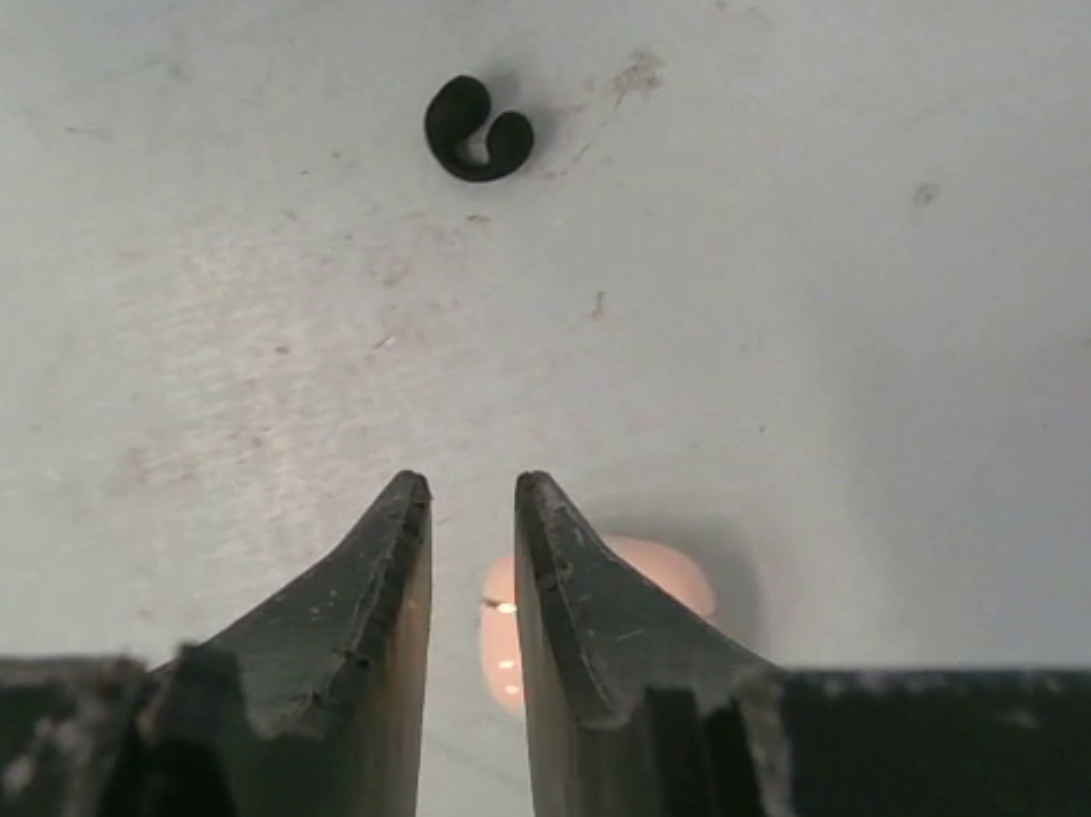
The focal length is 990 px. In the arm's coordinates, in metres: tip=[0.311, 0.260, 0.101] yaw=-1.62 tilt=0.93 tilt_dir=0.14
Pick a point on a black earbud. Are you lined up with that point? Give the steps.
Black earbud: pixel (460, 109)
Going straight down, the gripper lands at: (571, 456)
Gap right in the image ≈ -0.024 m
Gap up in the image ≈ 0.085 m
Image right, in the arm's axes = (cos(yaw), sin(yaw)) = (cos(-1.62), sin(-1.62)) = (-0.049, -0.999)
Image up, in the arm's axes = (-sin(yaw), cos(yaw)) = (0.999, -0.049)
Move = gap right × image right + gap up × image up = -0.024 × (-0.049, -0.999) + 0.085 × (0.999, -0.049) = (0.086, 0.020) m
New position = tip + move = (0.311, 0.260) + (0.086, 0.020) = (0.397, 0.280) m
Length of the move = √(0.086² + 0.020²) = 0.088 m
Lined up (within 0.02 m)? 0.088 ≥ 0.02, so no
